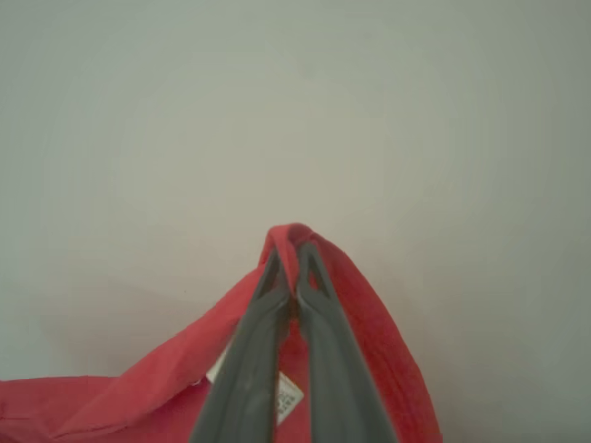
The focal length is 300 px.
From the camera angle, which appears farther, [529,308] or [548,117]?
[529,308]

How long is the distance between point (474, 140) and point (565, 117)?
54 millimetres

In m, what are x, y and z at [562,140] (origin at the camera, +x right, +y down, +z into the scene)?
(0.178, -0.054, 0.193)

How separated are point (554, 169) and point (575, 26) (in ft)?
0.28

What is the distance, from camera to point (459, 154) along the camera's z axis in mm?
222

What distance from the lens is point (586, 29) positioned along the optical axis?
0.565ft

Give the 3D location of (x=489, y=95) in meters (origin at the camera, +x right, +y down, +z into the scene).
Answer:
(0.127, -0.083, 0.197)

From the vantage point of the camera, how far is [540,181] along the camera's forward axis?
0.20 m

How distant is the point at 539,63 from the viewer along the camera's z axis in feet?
0.60

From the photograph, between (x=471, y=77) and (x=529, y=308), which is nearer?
(x=471, y=77)

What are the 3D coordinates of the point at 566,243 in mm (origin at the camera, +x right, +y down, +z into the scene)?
(202, 16, 211)

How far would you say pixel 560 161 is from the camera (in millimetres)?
197

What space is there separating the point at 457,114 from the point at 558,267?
14.2 cm

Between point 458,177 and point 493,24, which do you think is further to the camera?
point 458,177

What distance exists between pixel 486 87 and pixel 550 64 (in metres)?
0.04

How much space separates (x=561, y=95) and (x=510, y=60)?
4.0 centimetres

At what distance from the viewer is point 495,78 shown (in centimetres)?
19.2

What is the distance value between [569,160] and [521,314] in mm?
133

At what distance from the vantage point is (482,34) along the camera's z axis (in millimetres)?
188

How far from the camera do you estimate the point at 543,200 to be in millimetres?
207

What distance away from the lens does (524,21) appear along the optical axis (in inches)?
7.06
